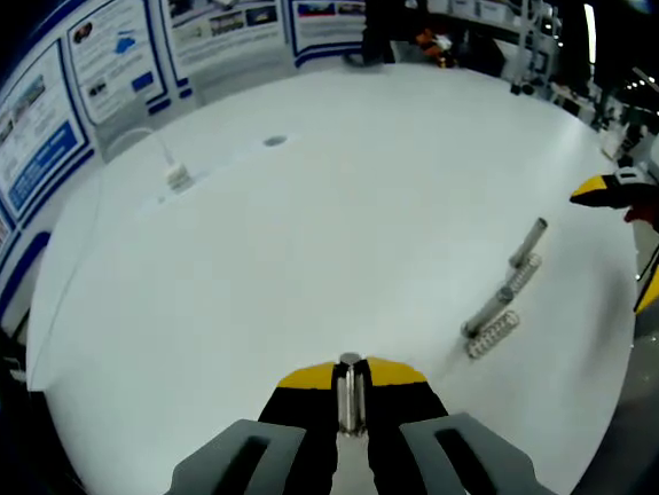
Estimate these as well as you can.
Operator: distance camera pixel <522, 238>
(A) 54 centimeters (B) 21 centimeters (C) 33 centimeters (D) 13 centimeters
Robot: B
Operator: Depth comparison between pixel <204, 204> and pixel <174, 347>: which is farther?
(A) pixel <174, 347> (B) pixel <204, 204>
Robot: B
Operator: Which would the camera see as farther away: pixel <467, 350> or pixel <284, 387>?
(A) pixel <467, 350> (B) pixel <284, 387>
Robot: A
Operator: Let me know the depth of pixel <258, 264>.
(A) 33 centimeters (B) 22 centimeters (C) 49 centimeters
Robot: B
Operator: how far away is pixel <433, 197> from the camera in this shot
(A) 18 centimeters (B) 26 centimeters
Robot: B
